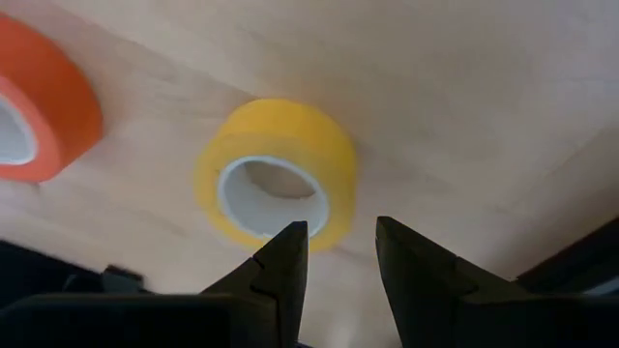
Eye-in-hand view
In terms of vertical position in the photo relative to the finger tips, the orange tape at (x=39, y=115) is further up.
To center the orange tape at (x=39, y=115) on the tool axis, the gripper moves 106mm left and 37mm up.
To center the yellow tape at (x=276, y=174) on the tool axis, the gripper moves 26mm left and 7mm up.
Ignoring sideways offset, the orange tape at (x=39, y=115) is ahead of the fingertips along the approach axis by 13mm.
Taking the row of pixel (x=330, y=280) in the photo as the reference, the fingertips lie above it.
